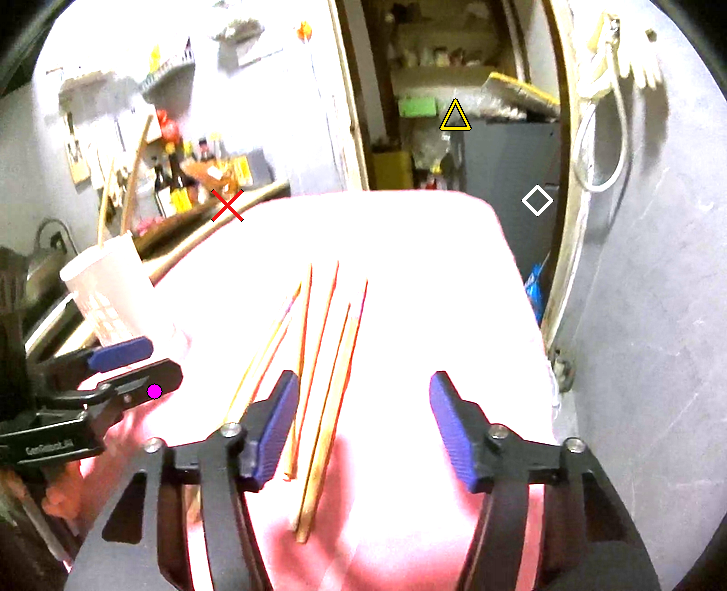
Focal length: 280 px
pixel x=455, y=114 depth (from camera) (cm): 97.2
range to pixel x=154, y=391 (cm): 11.5
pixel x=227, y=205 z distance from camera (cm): 72.7
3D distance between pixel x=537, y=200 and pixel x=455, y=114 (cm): 51.9
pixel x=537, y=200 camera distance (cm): 95.3
